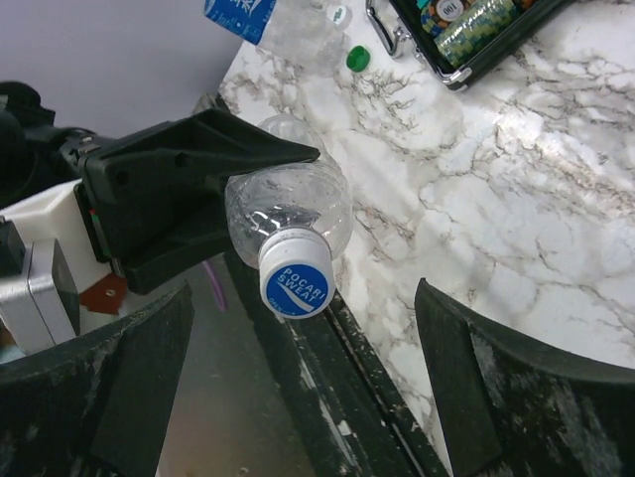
If the items were numbered upward starting from the bottom of the picture, which of the green cap near (358, 59) or the bottle near (290, 213) gets the larger number?
The green cap.
Would a student be correct in claiming the camera is closer to the bottle near (290, 213) than to the green cap near (358, 59)?
Yes.
Suppose we store range-from-camera for the green cap near (358, 59) and the bottle near (290, 213). Which gets the minimum of the two ranges, the bottle near (290, 213) or the green cap near (358, 59)?
The bottle.
